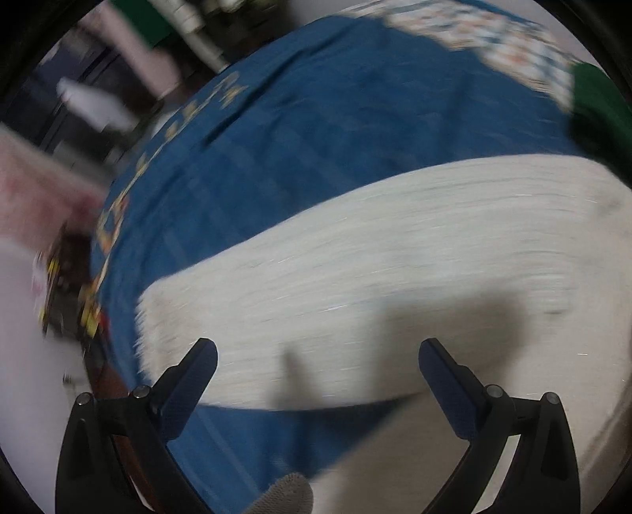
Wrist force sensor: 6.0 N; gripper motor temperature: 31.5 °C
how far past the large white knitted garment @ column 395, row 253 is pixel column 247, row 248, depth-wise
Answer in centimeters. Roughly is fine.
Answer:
4 cm
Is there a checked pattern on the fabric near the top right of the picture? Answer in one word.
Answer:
Yes
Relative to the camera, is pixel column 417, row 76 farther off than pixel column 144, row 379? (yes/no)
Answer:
Yes
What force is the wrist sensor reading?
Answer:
The wrist force sensor reads 6.0 N.
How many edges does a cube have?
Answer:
A cube has 12 edges.
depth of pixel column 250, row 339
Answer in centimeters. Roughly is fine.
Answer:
18 cm
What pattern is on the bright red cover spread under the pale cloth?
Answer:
The cover is blue, not red.
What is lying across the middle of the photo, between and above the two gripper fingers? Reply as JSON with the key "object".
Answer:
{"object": "white ribbed fabric"}
